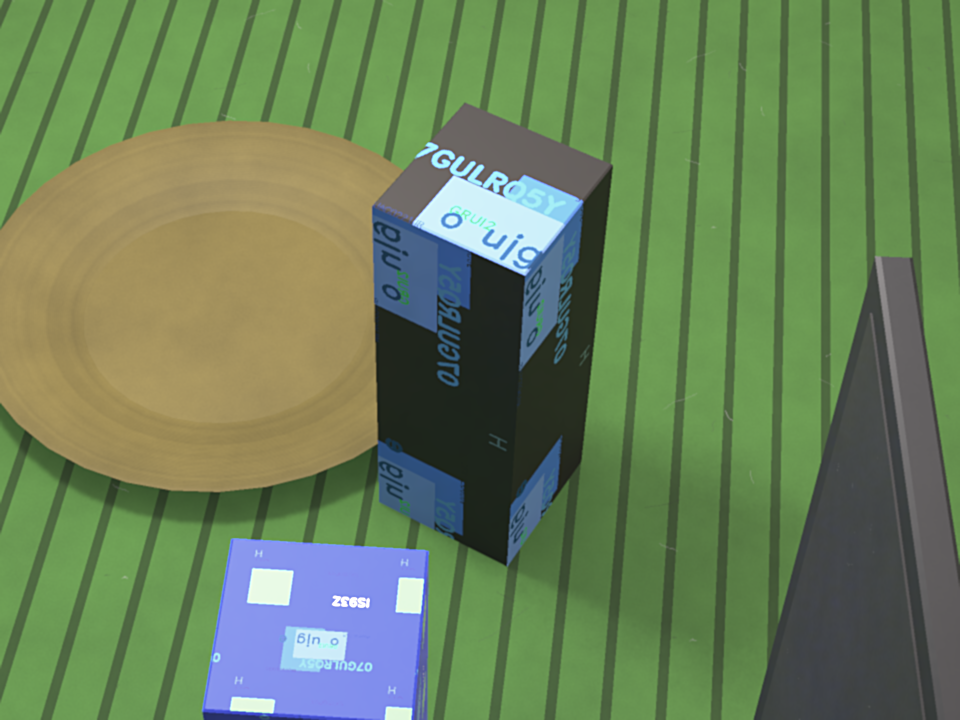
What's the range from the camera to the plate @ x=197, y=306 in centimetres? Roughly is fine. Tell me briefly. About 99 centimeters from the camera.
how far between the box @ x=486, y=327 and the plate @ x=197, y=306
In centimetres, please. Roughly is fine. Tell me briefly. 26 centimeters or so.
What's the distance from my viewpoint to pixel x=613, y=231 in centimetres? Roughly is fine. Tell me briefly. Looks like 104 centimeters.
How much distance separates the camera from pixel x=675, y=216 in centimetres? Roughly is fine. Tell me briefly. 105 centimeters from the camera.
Tell me the distance from the viewpoint to pixel x=448, y=434. In centimetres, please. Roughly is fine. Tell me briefly. Roughly 85 centimeters from the viewpoint.
The box @ x=486, y=327 — depth in centimetres? Roughly is fine. Answer in a sentence. It's about 78 centimeters away.
What is the direct line distance between pixel x=448, y=434 and pixel x=675, y=216 in centimetres? Roughly is fine. Tell me briefly. roughly 26 centimeters
